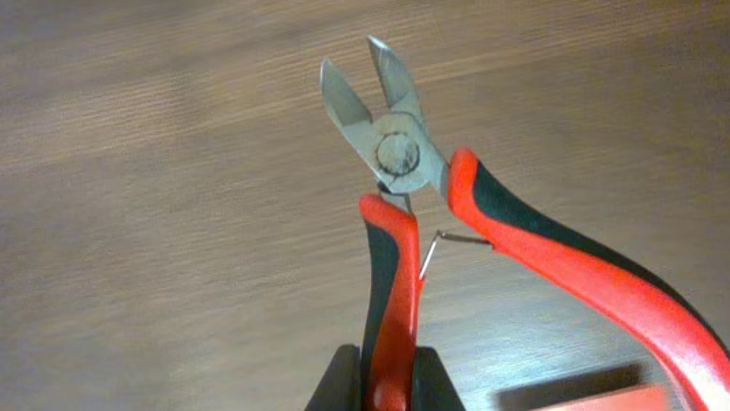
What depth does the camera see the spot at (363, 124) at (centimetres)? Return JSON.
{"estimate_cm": 8.5}

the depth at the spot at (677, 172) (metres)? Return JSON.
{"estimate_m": 0.264}

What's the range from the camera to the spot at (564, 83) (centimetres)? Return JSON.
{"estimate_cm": 26.2}

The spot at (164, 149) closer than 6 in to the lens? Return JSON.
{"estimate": false}

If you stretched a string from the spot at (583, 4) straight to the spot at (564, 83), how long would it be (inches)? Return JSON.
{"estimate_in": 1.9}

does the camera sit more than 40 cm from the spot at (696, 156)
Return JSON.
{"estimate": false}

